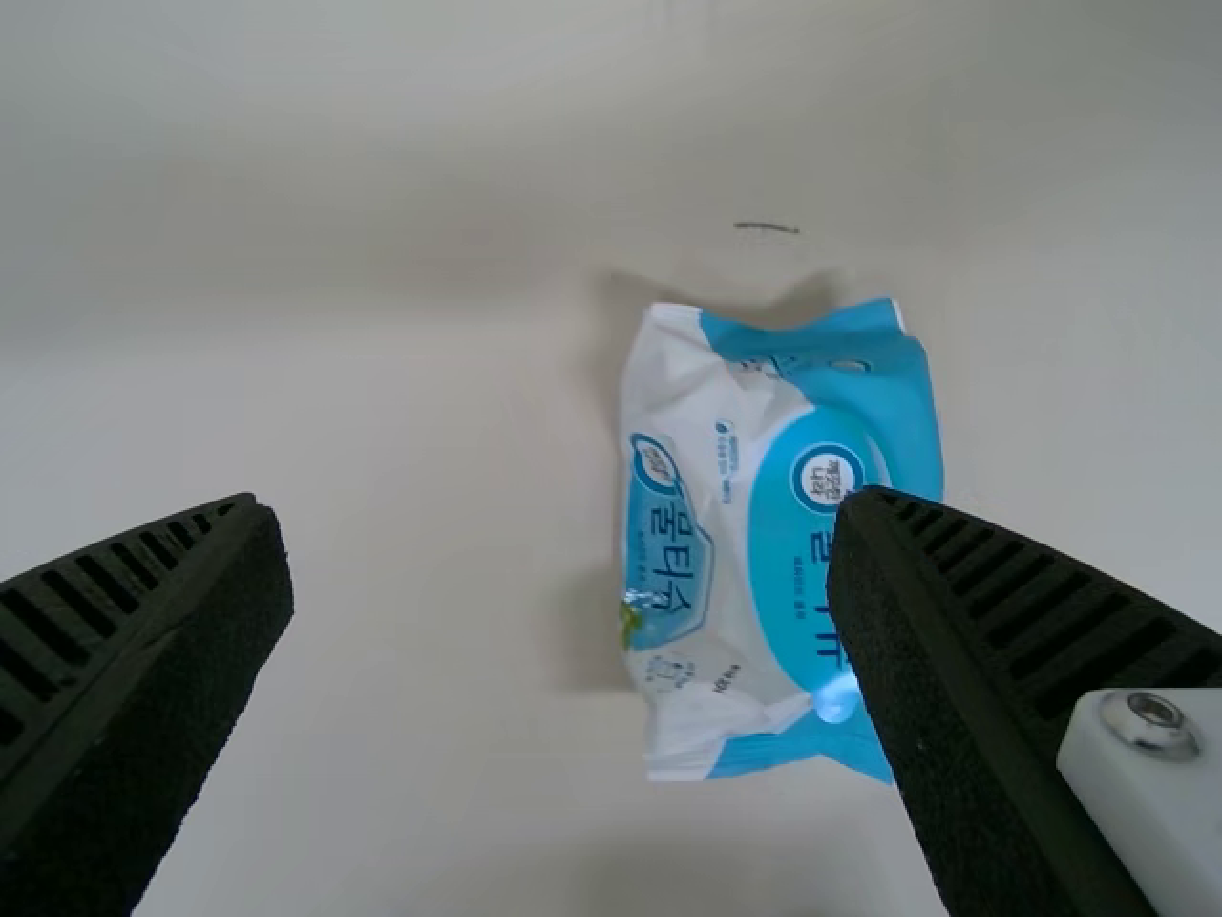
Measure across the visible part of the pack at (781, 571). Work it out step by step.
True size ≈ 13.0 cm
Endpoints: (779, 328), (784, 762)
Size in the image = √((784 - 779)² + (762 - 328)²) = 434 px
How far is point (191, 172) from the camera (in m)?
0.216
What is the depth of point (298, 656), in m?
0.226
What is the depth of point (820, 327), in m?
0.232
